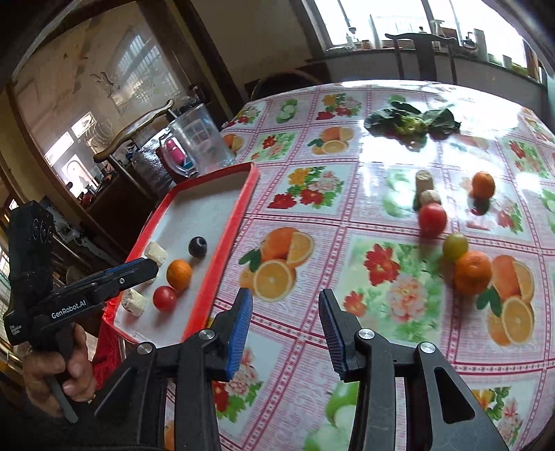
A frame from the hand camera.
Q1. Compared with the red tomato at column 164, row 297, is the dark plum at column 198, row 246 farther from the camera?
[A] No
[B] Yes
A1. B

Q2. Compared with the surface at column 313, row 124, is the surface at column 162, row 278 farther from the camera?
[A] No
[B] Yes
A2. A

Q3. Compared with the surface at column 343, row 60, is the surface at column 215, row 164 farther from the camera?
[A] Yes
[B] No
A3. B

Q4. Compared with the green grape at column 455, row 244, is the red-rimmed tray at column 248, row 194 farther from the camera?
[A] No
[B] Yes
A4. B

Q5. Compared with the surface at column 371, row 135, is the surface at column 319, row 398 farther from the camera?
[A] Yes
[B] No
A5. B

